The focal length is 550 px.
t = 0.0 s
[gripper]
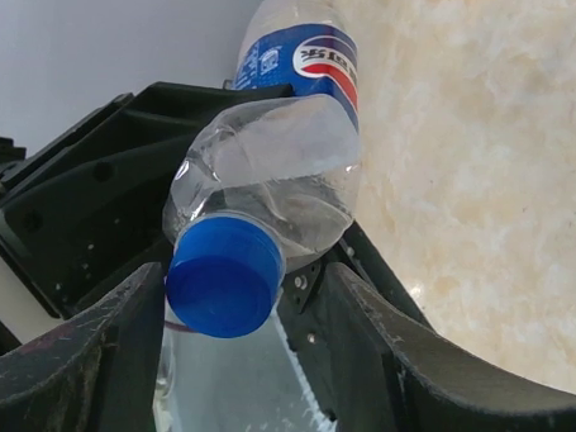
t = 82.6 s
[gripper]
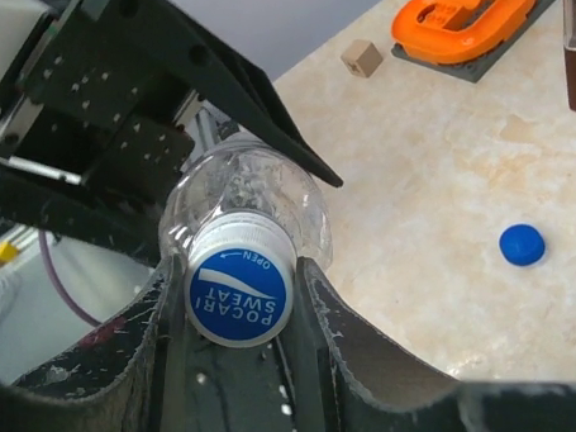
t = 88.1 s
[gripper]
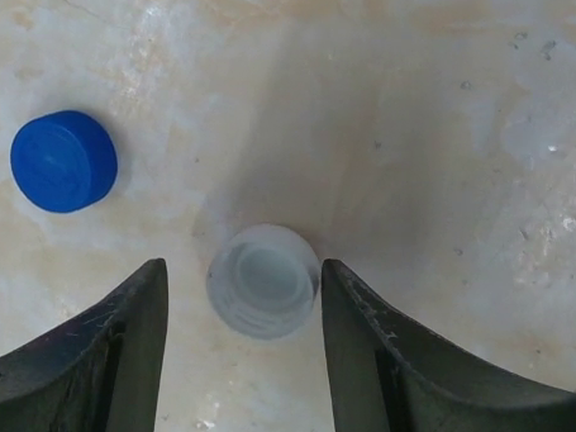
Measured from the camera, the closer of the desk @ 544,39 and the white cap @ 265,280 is the desk.
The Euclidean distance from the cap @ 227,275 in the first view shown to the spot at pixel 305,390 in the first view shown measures 17 inches.
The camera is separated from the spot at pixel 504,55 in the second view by 21 inches.
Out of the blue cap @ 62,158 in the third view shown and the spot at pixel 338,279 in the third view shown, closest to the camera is the spot at pixel 338,279 in the third view shown.
